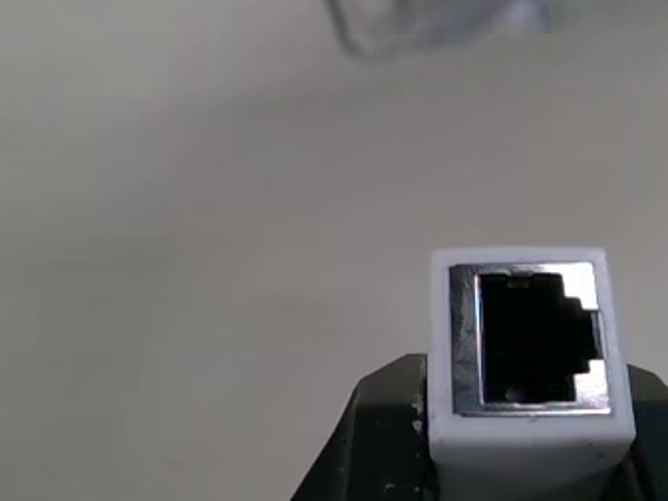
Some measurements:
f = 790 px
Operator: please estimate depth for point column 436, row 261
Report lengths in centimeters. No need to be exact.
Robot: 8
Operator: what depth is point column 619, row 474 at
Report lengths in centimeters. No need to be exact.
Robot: 7
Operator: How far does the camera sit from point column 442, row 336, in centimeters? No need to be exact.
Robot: 8
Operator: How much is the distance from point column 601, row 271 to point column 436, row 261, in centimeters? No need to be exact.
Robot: 2
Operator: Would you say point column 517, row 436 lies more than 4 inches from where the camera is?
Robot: No.
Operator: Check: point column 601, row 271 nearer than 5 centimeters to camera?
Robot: No.
